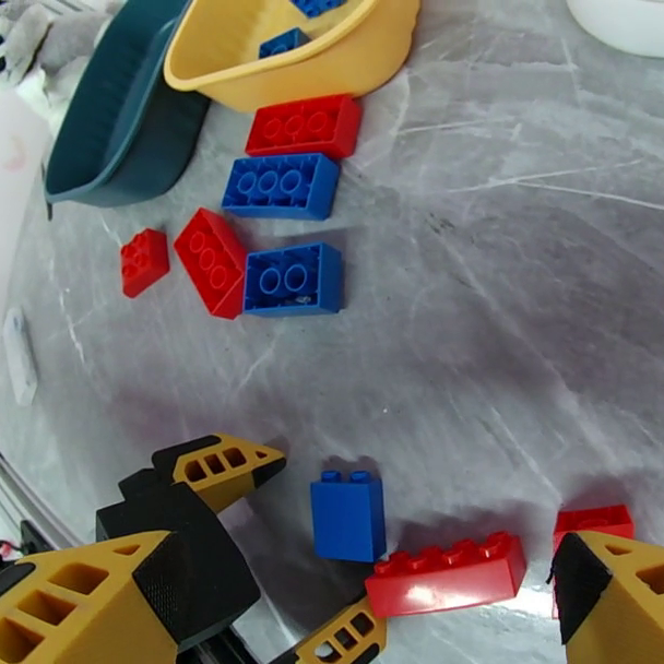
Suppose the image is mirrored so that its top and bottom trade places. Is the long red lego at (209,247) then on the left or right side? left
After a horizontal flip of the picture, which one should I tell a viewer is the leftmost, the long red lego at (209,247) or the small blue lego at (348,508)? the small blue lego
